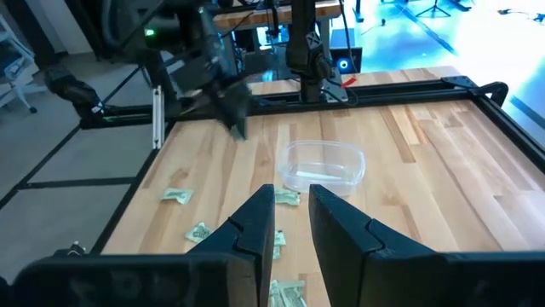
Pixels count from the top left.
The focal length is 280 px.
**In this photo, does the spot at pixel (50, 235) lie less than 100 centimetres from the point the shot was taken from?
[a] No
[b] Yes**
a

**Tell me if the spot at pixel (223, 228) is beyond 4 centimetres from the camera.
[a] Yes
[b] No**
a

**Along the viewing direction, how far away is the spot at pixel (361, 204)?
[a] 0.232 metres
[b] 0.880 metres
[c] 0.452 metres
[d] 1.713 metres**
c

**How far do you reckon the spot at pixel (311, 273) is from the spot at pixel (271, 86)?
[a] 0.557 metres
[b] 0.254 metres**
a

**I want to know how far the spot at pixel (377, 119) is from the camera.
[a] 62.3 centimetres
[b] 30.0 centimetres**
a

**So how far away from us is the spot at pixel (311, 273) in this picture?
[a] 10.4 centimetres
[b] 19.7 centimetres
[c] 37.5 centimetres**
c

